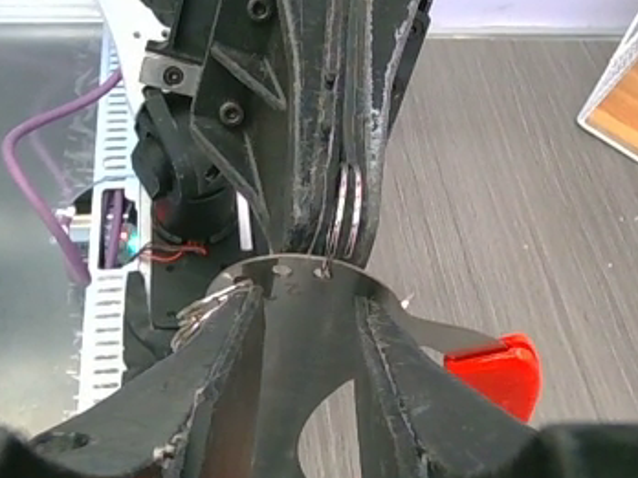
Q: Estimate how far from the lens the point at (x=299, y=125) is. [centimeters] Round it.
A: 15
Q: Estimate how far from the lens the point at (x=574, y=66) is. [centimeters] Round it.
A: 75
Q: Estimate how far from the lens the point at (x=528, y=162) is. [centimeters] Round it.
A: 66
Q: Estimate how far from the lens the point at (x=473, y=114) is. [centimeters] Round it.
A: 69
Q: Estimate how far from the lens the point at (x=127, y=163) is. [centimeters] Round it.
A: 61
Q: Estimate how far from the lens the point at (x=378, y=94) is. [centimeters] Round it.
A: 16
